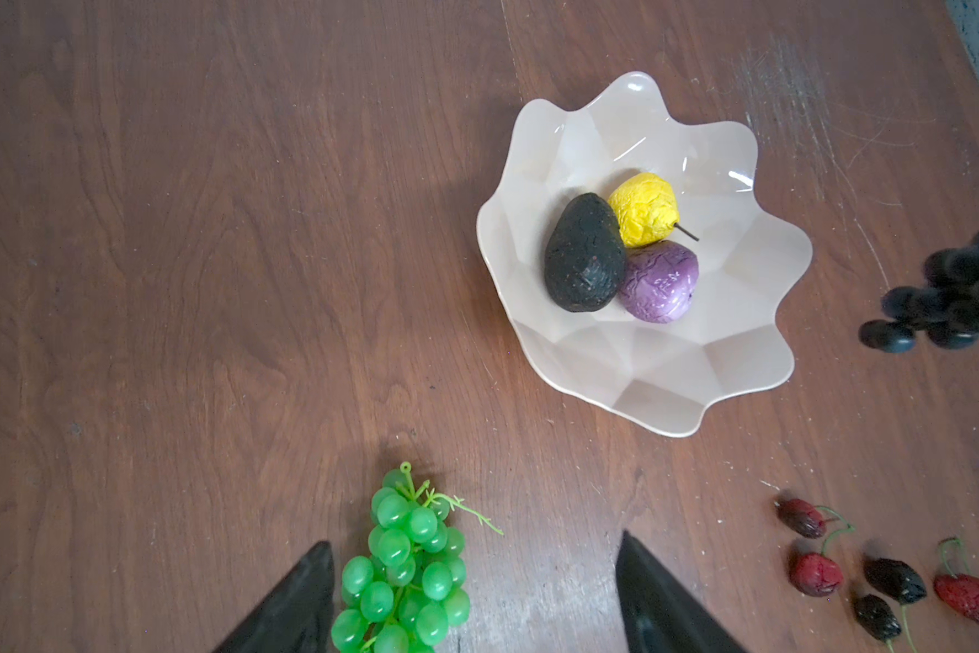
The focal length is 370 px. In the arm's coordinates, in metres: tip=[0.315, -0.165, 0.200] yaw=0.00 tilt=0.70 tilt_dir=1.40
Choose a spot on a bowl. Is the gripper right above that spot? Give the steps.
Bowl: pixel (654, 373)
Where the gripper would land: (438, 477)
Error right in the picture ≈ 0.163 m
Error up in the picture ≈ 0.071 m
Picture right, in the arm's axes = (cos(yaw), sin(yaw)) = (cos(0.00), sin(0.00)) = (1.000, 0.000)
Picture up, in the arm's axes = (-sin(yaw), cos(yaw)) = (0.000, 1.000)
Move = error right × picture right + error up × picture up = 0.163 × (1.000, 0.000) + 0.071 × (0.000, 1.000) = (0.163, 0.071) m
Target = tip + move = (0.315, -0.165) + (0.163, 0.071) = (0.478, -0.094) m
Length of the move = √(0.163² + 0.071²) = 0.178 m
Lined up (within 0.02 m)? 0.178 ≥ 0.02, so no
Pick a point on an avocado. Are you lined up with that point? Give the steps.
Avocado: pixel (584, 247)
Where the gripper would land: (438, 477)
Error right in the picture ≈ 0.097 m
Error up in the picture ≈ 0.149 m
Picture right, in the arm's axes = (cos(yaw), sin(yaw)) = (cos(0.00), sin(0.00)) = (1.000, 0.000)
Picture up, in the arm's axes = (-sin(yaw), cos(yaw)) = (0.000, 1.000)
Move = error right × picture right + error up × picture up = 0.097 × (1.000, 0.000) + 0.149 × (0.000, 1.000) = (0.097, 0.149) m
Target = tip + move = (0.315, -0.165) + (0.097, 0.149) = (0.412, -0.016) m
Length of the move = √(0.097² + 0.149²) = 0.178 m
Lined up (within 0.02 m)? 0.178 ≥ 0.02, so no
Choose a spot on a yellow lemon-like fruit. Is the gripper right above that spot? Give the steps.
Yellow lemon-like fruit: pixel (643, 201)
Where the gripper would land: (438, 477)
Error right in the picture ≈ 0.151 m
Error up in the picture ≈ 0.191 m
Picture right, in the arm's axes = (cos(yaw), sin(yaw)) = (cos(0.00), sin(0.00)) = (1.000, 0.000)
Picture up, in the arm's axes = (-sin(yaw), cos(yaw)) = (0.000, 1.000)
Move = error right × picture right + error up × picture up = 0.151 × (1.000, 0.000) + 0.191 × (0.000, 1.000) = (0.151, 0.191) m
Target = tip + move = (0.315, -0.165) + (0.151, 0.191) = (0.466, 0.026) m
Length of the move = √(0.151² + 0.191²) = 0.243 m
Lined up (within 0.02 m)? 0.243 ≥ 0.02, so no
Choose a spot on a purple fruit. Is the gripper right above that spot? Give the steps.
Purple fruit: pixel (661, 277)
Where the gripper would land: (438, 477)
Error right in the picture ≈ 0.157 m
Error up in the picture ≈ 0.132 m
Picture right, in the arm's axes = (cos(yaw), sin(yaw)) = (cos(0.00), sin(0.00)) = (1.000, 0.000)
Picture up, in the arm's axes = (-sin(yaw), cos(yaw)) = (0.000, 1.000)
Move = error right × picture right + error up × picture up = 0.157 × (1.000, 0.000) + 0.132 × (0.000, 1.000) = (0.157, 0.132) m
Target = tip + move = (0.315, -0.165) + (0.157, 0.132) = (0.472, -0.033) m
Length of the move = √(0.157² + 0.132²) = 0.205 m
Lined up (within 0.02 m)? 0.205 ≥ 0.02, so no
